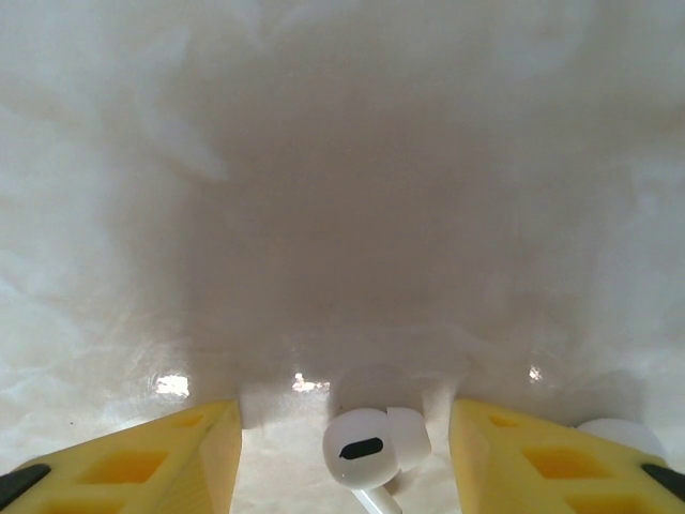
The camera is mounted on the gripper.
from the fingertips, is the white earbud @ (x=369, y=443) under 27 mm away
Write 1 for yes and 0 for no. 1
